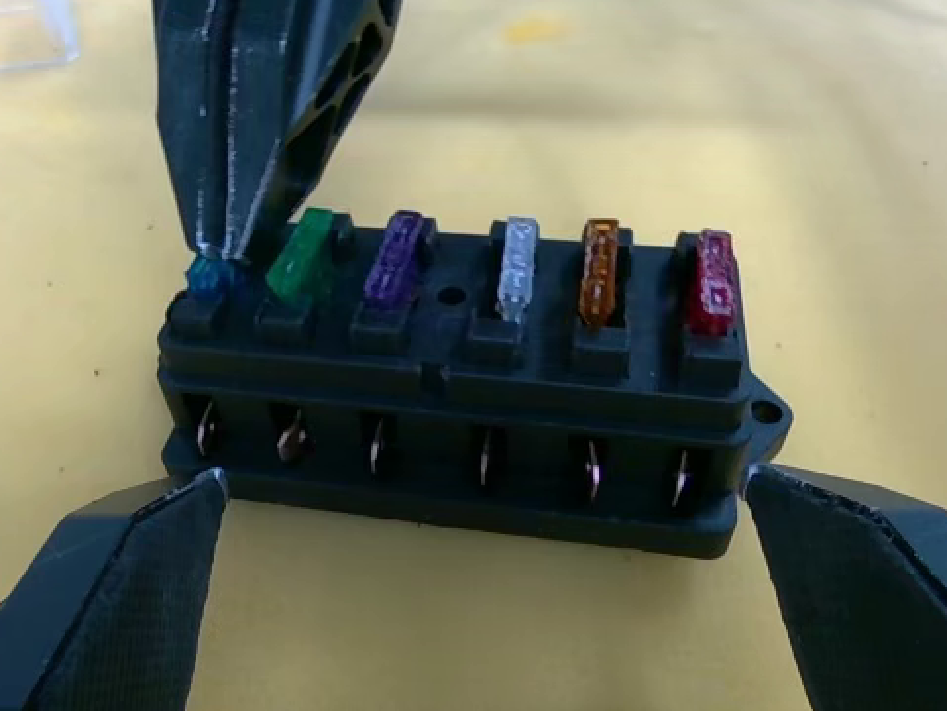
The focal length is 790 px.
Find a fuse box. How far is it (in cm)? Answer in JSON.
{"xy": [482, 397], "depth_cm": 11.6}
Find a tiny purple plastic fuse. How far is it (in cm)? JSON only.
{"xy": [391, 285], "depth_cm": 11.6}
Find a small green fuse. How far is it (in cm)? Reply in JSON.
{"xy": [299, 275], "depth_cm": 11.8}
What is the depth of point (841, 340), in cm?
15.3
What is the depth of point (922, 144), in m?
0.19
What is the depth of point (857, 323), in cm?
15.6
